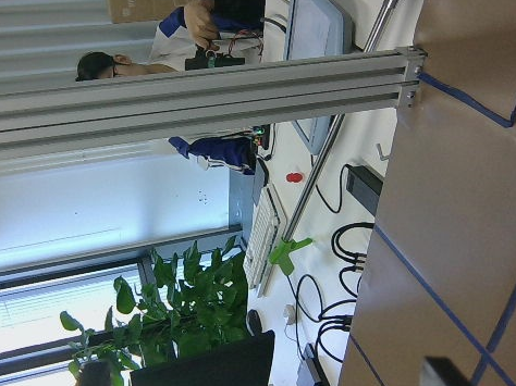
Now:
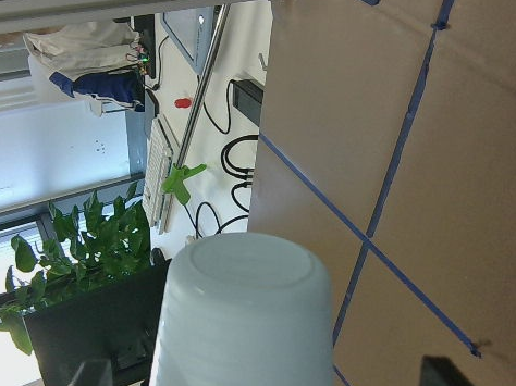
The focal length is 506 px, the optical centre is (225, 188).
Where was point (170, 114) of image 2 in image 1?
[280, 185]
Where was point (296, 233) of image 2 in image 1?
[408, 330]
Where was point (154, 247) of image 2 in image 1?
[250, 308]
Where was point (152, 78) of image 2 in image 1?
[265, 149]
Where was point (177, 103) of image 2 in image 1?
[289, 177]
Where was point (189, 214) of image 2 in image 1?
[291, 284]
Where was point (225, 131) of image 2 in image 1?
[336, 210]
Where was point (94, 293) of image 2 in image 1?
[196, 356]
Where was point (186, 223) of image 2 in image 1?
[286, 292]
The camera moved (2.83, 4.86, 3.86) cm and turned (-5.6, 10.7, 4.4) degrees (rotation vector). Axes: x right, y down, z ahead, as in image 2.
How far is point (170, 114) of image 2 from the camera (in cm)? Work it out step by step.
Same point in image 1: (280, 185)
Lens distortion: small
Without the rotation = (280, 185) rotated by (5.6, -10.7, -4.4) degrees = (183, 135)
Parallax in y = 135 − 114 = 21 px
Pixels from centre = 135 − 188 = -53 px
Depth = (focal length × move down − pixels from centre × move ahead) / parallax = (506 × 4.86 − (-53) × 3.86) / 21 = (2459.16 − (-204.58)) / 21 = 2663.74 / 21 = 126.8 cm
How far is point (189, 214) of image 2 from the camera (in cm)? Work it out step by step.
Same point in image 1: (291, 284)
Lens distortion: small
Without the rotation = (291, 284) rotated by (5.6, -10.7, -4.4) degrees = (201, 231)
Parallax in y = 231 − 214 = 17 px
Pixels from centre = 231 − 188 = 43 px
Depth = (focal length × move down − pixels from centre × move ahead) / parallax = (506 × 4.86 − 43 × 3.86) / 17 = (2459.16 − 165.98) / 17 = 2293.18 / 17 = 134.9 cm
